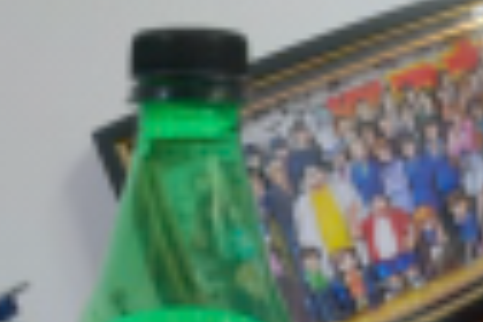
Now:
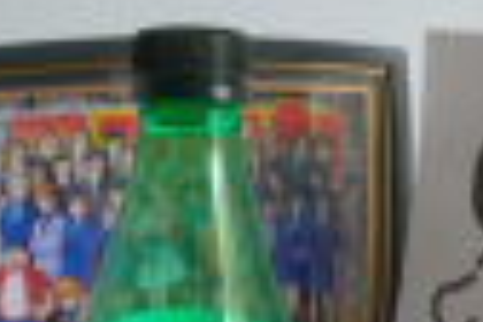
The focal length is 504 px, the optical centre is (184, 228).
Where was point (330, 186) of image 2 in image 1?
out of view
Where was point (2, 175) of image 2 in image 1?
[342, 144]
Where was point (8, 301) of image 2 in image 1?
[381, 244]
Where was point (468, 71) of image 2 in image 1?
out of view
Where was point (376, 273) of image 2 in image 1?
out of view
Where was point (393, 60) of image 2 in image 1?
out of view
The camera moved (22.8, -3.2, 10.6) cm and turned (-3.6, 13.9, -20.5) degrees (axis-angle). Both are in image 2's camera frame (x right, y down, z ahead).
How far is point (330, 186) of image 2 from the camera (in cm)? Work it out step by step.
In image 1: out of view, so can't triangulate
Depth ≈ 46.6 cm
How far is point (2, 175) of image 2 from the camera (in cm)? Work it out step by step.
In image 1: (342, 144)
Lens distortion: too large to triangulate
Depth ≈ 42.8 cm
